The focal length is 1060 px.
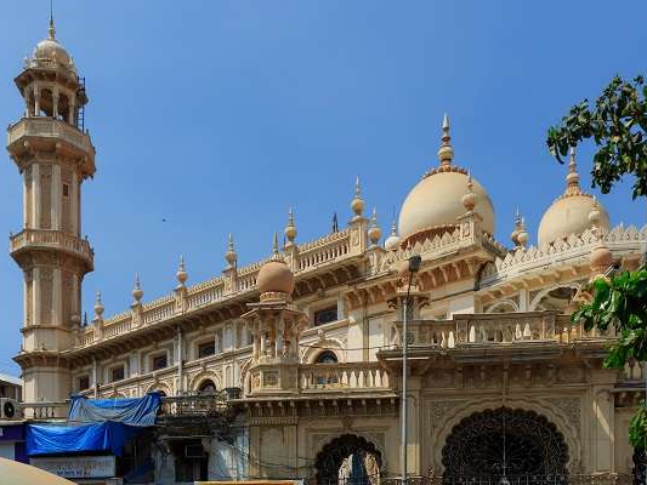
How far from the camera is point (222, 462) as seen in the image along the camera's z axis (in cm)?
2129

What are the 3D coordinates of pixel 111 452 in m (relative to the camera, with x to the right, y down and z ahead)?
(-4.78, 4.74, 24.12)

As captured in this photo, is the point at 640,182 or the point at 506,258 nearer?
the point at 640,182

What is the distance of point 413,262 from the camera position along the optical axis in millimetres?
18712

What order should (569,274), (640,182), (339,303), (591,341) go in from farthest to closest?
(339,303) > (569,274) > (591,341) > (640,182)

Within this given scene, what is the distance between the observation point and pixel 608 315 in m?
9.65

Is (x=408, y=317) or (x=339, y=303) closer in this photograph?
(x=408, y=317)

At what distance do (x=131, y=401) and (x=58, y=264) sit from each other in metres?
22.1

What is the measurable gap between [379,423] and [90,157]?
30.4 metres

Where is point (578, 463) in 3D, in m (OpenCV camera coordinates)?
(4.52, 3.93, 18.77)

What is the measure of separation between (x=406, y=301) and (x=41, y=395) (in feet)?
91.9

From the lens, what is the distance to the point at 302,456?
2029cm

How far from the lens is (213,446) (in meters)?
21.6

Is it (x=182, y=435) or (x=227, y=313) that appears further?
(x=227, y=313)

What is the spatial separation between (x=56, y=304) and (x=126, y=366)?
172 inches

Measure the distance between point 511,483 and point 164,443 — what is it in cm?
769

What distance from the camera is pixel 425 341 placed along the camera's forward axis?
65.1ft

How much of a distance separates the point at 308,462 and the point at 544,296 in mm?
10394

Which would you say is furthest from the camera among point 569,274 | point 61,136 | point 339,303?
point 61,136

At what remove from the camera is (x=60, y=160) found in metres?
45.8

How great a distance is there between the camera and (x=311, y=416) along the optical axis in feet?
66.9

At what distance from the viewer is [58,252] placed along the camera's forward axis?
1759 inches

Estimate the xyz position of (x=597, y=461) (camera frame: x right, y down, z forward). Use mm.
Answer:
(4843, 3869, 18664)
